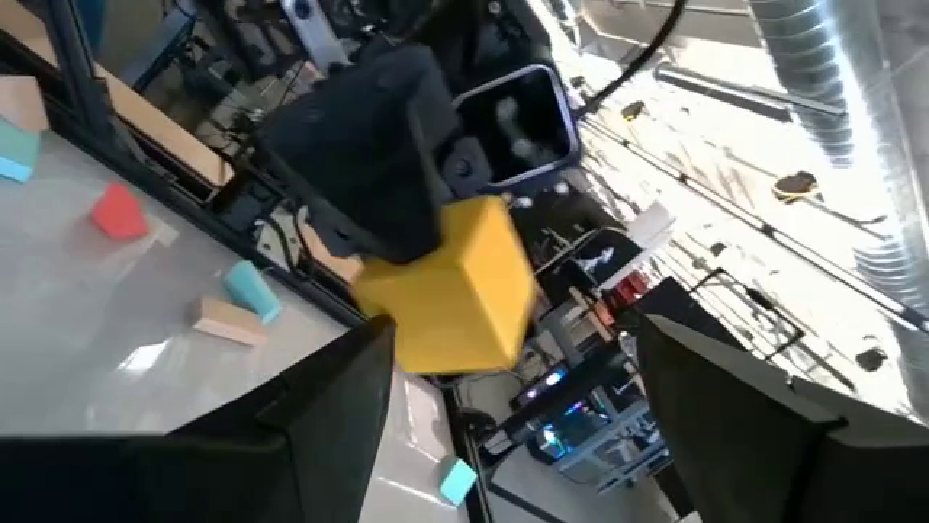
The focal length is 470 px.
Input: To correct an aim that landed on the red block seen at (118, 215) when the yellow block seen at (456, 297) was the target, which way in the image should it move, left or right?
Output: right
Input: To stretch a string straight from the camera to one object, which needs the shorter string, the red block seen at (118, 215) or the yellow block seen at (456, 297)?
Output: the yellow block
Input: Suppose the teal block seen at (250, 291) and the yellow block seen at (456, 297) were aligned directly in front of the lens, one behind the other. Which would hide the other, the yellow block seen at (456, 297) or the teal block seen at (250, 291)?
Output: the yellow block
Input: If you counted objects on each side of the photo's vertical midline, which side's count, left or right, would leave out the teal block seen at (250, 291)?
Output: right
Input: Which side of the yellow block seen at (456, 297) needs a block so the red block seen at (118, 215) can't slide sideways into it, right or left, from the camera's view?
Output: left
